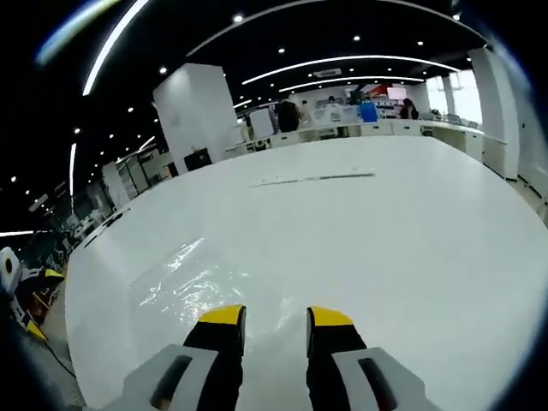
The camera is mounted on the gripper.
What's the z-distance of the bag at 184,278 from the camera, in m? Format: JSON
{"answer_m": 0.216}
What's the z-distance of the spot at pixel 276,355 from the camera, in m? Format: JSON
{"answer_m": 0.110}
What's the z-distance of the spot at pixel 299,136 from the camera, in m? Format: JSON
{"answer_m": 2.050}
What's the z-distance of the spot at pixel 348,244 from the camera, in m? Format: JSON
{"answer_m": 0.197}
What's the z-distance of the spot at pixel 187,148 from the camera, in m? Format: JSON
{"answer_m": 2.458}
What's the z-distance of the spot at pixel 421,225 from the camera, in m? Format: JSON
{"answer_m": 0.179}
